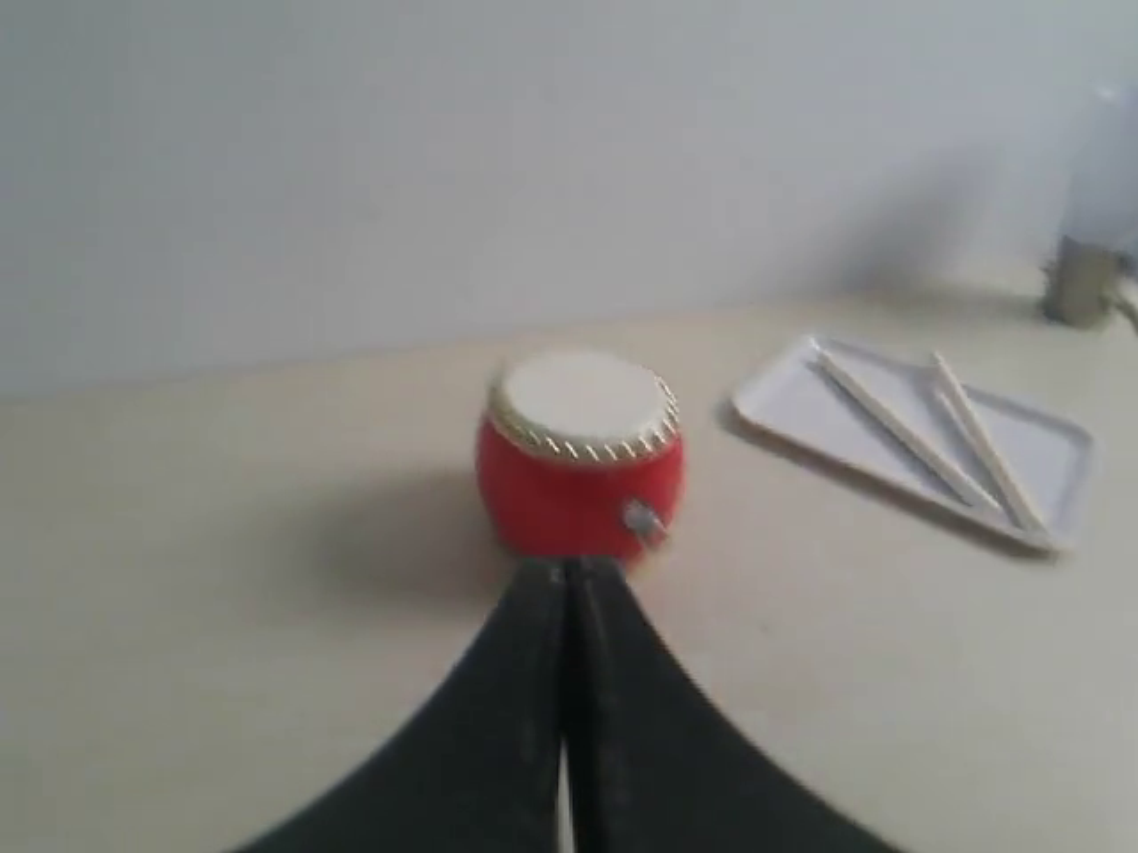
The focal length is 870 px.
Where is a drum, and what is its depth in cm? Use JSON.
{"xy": [578, 454], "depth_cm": 49.7}
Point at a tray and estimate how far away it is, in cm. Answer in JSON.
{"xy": [1067, 482], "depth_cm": 67.5}
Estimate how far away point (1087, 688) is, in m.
0.51
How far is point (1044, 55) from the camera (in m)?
0.81
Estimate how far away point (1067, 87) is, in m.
0.85
